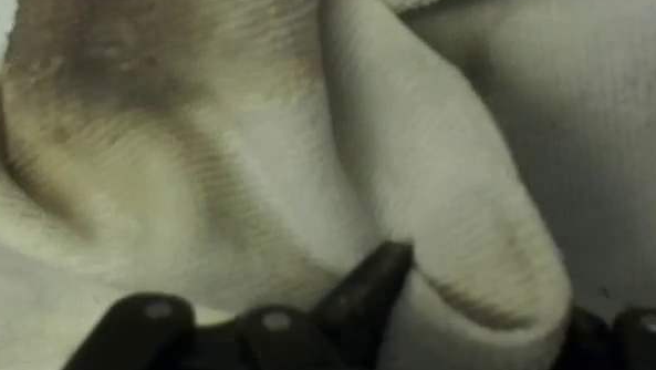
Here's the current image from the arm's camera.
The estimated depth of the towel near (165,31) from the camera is 6 inches.
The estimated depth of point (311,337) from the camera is 5 inches.
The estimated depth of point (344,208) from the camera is 6 inches.
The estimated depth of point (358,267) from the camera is 6 inches.
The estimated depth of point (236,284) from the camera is 6 inches.
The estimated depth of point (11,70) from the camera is 6 inches.
